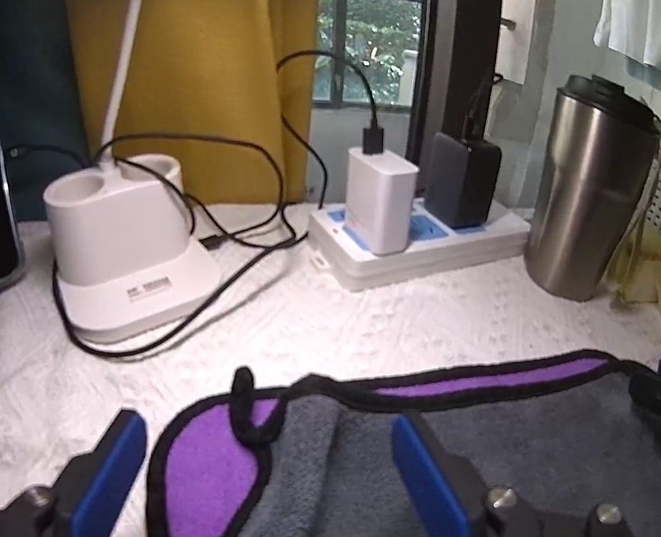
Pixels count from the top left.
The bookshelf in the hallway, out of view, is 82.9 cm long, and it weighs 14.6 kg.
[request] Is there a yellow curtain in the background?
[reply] Yes, there is.
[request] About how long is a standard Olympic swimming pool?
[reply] 50 metres
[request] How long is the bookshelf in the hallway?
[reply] 82.9 cm
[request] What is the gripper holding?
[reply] The gripper doesn't appear to be holding anything, as its jaws are open.
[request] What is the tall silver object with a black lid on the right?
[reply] It is a metal travel tumbler.
[request] distance from camera to the point at 451,218?
[reply] Around 297 mm.
